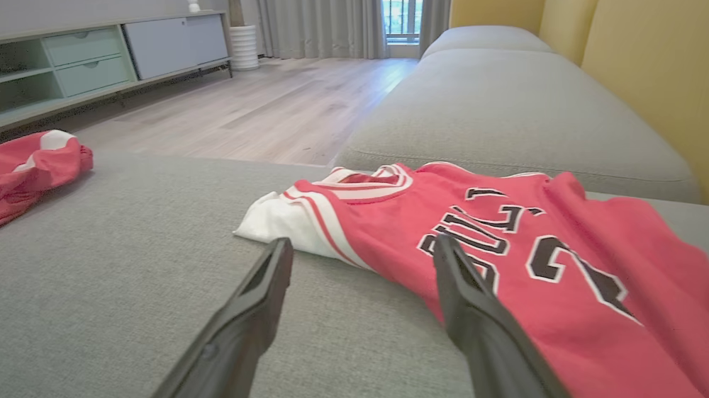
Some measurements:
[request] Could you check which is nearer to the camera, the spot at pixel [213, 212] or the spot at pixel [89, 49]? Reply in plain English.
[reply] The spot at pixel [213, 212] is closest.
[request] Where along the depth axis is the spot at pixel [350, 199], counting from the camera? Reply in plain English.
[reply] 0.317 meters, roughly.
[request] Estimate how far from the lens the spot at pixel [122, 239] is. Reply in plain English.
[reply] It's about 0.297 meters away.
